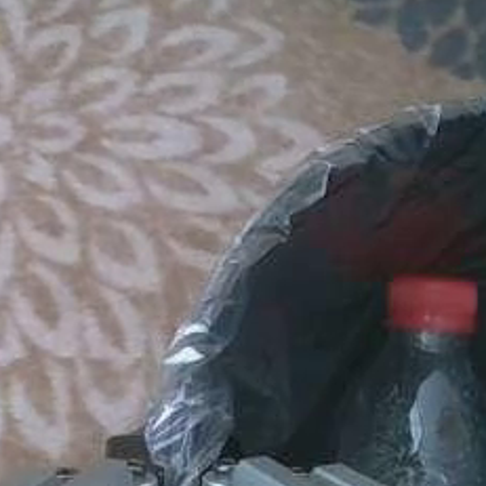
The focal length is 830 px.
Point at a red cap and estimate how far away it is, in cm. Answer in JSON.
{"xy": [426, 301], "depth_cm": 23.9}
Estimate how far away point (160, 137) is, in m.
0.56
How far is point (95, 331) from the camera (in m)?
0.49
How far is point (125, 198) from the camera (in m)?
0.54
